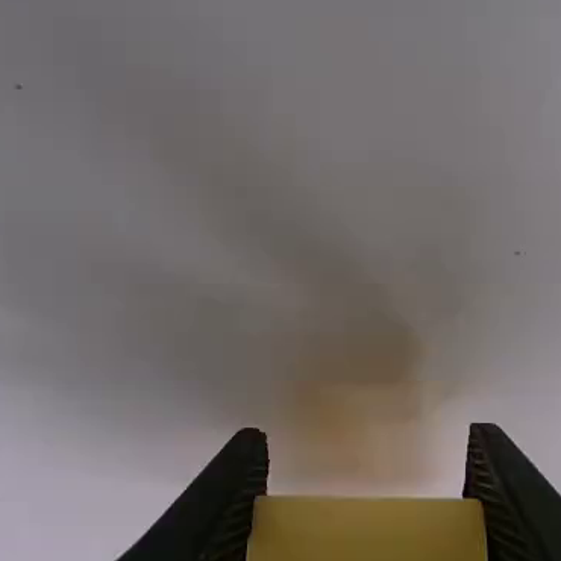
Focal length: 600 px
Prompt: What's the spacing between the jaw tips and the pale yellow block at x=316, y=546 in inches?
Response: 0.8

